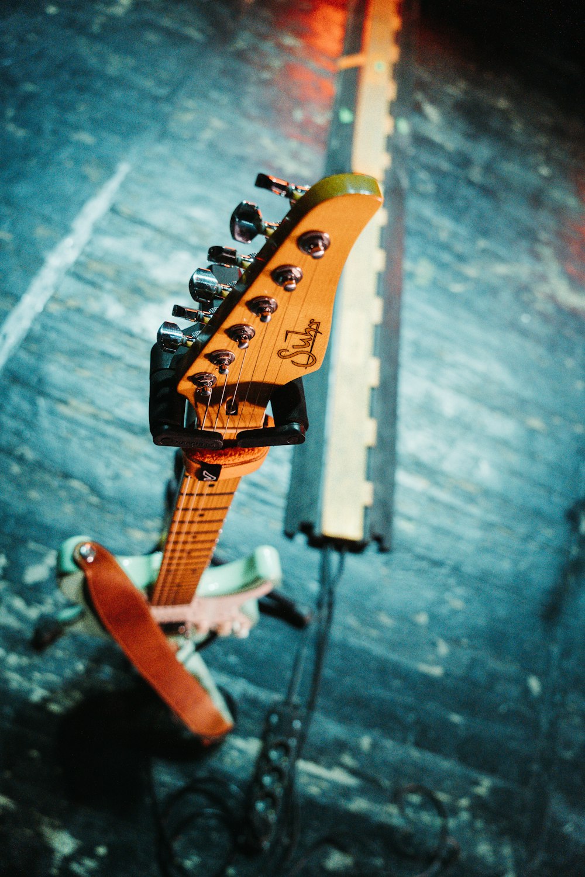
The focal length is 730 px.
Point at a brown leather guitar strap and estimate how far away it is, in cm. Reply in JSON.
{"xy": [145, 642], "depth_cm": 80.6}
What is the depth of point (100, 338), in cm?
119.0
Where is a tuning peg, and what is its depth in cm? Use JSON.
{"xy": [281, 187], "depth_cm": 52.2}
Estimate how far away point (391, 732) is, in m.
1.04
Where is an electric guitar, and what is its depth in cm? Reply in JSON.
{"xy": [224, 428], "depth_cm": 64.8}
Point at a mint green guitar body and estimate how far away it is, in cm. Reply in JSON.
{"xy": [209, 589], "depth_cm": 86.9}
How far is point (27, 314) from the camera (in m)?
1.17
